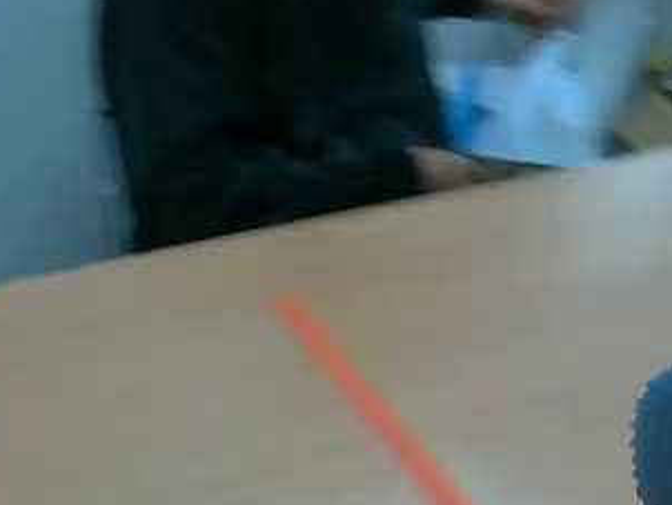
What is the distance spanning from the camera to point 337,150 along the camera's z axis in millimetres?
897

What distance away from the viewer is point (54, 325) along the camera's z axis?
22.74 inches

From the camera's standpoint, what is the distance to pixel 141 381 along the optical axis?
53.4 cm

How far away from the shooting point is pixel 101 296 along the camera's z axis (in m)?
0.608

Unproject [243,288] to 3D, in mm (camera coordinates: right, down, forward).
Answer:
(-66, 26, 622)

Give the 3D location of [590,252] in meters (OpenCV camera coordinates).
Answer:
(0.184, 0.002, 0.671)

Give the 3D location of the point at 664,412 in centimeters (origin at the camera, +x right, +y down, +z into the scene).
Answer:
(3.9, 1.9, 10.8)

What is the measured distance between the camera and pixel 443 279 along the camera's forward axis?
63.5cm

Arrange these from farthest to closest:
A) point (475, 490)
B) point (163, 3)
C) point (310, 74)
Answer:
point (310, 74) → point (163, 3) → point (475, 490)

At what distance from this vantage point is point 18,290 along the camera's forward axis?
61.2cm

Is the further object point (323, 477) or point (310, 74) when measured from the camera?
point (310, 74)

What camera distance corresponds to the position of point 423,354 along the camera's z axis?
0.565m

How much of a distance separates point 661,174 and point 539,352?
0.294 metres

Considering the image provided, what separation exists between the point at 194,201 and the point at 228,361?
35.7 cm

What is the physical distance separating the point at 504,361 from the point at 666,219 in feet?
0.788

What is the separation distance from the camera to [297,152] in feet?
2.975

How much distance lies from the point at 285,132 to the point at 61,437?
0.487 m

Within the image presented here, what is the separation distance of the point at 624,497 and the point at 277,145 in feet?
1.758

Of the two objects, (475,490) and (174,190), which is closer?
(475,490)

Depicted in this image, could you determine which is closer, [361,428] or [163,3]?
[361,428]

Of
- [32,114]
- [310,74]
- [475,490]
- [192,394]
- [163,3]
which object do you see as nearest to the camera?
[475,490]

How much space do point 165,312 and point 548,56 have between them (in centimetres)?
153.3

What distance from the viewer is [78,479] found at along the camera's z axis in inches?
18.22
